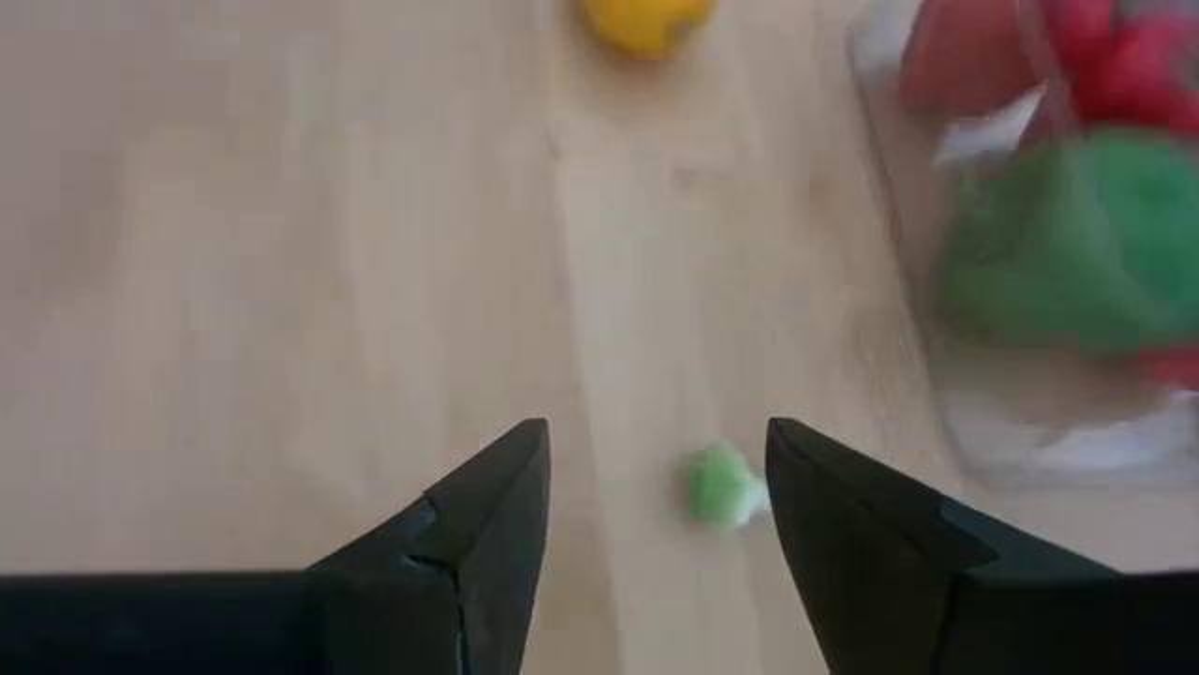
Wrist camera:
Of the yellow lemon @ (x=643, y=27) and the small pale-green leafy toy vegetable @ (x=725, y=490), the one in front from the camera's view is the small pale-green leafy toy vegetable.
